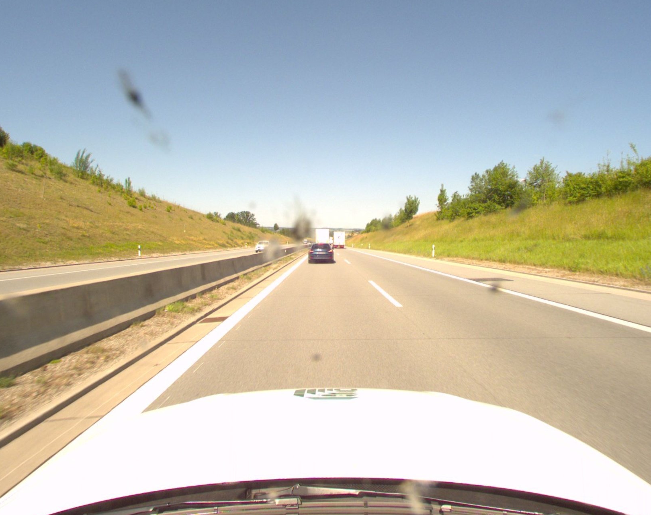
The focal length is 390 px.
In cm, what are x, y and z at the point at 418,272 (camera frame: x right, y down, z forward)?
(447, 67, 1873)

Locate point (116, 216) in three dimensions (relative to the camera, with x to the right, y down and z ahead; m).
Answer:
(-26.42, -5.13, 48.76)

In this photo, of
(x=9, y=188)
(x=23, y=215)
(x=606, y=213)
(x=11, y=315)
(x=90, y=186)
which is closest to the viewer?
(x=11, y=315)

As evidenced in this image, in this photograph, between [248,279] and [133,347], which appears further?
[248,279]

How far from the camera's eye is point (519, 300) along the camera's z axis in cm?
978

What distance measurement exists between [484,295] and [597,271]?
307 inches

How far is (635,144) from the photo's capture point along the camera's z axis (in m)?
23.5

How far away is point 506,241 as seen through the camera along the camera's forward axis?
28112 mm

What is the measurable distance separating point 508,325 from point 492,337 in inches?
40.8

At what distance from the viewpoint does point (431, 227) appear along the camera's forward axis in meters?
62.6

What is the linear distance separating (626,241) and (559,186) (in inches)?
683

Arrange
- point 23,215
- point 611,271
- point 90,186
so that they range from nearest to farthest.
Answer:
point 611,271
point 23,215
point 90,186

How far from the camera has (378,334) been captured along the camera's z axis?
6.35 m

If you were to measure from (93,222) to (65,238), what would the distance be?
27.1ft

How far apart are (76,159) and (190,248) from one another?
91.9 feet

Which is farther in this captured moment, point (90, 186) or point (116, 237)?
point (90, 186)

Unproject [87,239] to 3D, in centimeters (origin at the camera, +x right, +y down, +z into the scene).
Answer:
(-2112, -157, 3424)

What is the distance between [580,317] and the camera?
25.3 ft

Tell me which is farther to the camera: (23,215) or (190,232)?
(190,232)

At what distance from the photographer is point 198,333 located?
6.70 meters

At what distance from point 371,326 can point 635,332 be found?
426 cm

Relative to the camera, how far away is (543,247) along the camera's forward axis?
22.1 m

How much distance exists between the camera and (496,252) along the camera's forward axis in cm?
2577
